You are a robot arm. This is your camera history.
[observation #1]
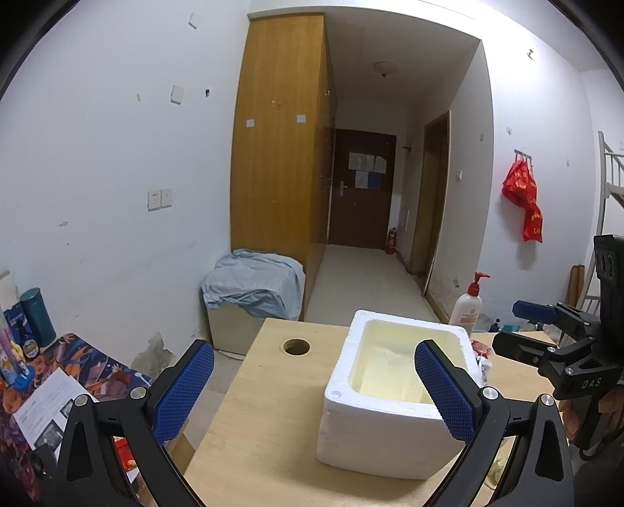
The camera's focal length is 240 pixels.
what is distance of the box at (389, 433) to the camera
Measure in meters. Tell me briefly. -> That's 0.19 m.
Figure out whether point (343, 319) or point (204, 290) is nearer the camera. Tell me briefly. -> Point (204, 290) is nearer the lens.
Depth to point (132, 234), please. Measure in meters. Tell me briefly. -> 0.76 m or so.
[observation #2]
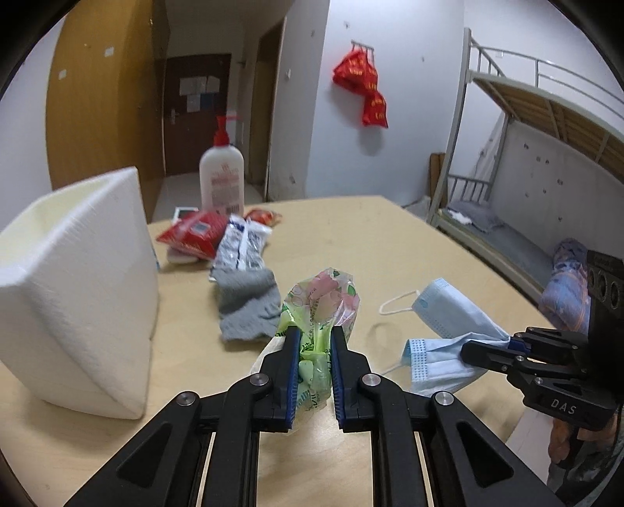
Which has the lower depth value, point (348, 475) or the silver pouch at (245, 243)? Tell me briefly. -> Should be point (348, 475).
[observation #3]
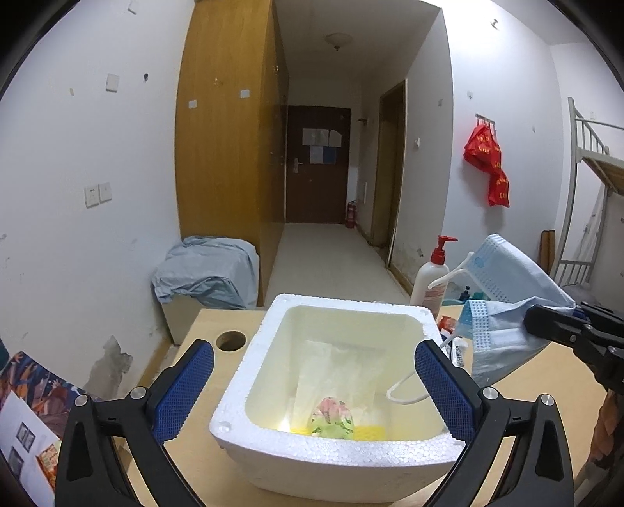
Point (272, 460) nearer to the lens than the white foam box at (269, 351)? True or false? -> true
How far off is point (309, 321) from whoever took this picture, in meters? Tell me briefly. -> It's about 0.26 m away.
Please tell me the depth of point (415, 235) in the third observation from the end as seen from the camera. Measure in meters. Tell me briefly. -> I'd say 2.94 m.
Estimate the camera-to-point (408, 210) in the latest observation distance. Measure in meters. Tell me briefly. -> Its depth is about 2.02 m.
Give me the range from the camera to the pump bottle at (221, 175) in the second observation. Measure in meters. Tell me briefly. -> Looks like 0.36 m.
